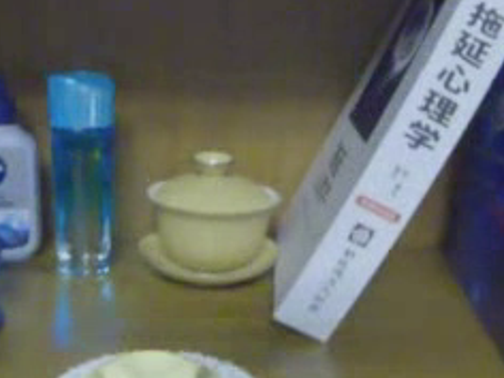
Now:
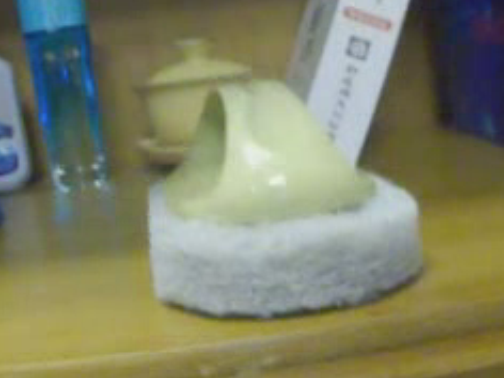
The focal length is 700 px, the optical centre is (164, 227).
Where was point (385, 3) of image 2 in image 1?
[400, 194]
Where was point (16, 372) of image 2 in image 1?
out of view
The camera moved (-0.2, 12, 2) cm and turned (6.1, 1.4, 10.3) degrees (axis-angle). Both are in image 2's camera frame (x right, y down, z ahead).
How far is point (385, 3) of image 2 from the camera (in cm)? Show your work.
Match in image 1: (400, 194)
Lens distortion: too large to triangulate
Depth by eye ≈ 30.9 cm
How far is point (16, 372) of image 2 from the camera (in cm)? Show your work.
Match in image 1: out of view, so can't triangulate
Depth by eye ≈ 15.9 cm
